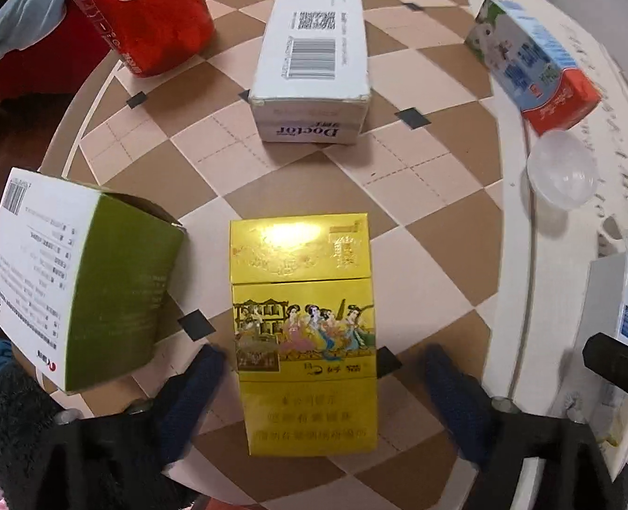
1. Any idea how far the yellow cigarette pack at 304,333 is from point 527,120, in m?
About 0.163 m.
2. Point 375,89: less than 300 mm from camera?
Yes.
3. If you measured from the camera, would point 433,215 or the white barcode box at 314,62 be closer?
The white barcode box at 314,62.
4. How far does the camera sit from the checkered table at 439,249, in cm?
About 10.7 cm.
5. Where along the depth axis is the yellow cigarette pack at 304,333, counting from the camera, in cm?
About 10.0 cm.
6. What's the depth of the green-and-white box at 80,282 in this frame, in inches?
About 2.2 in.
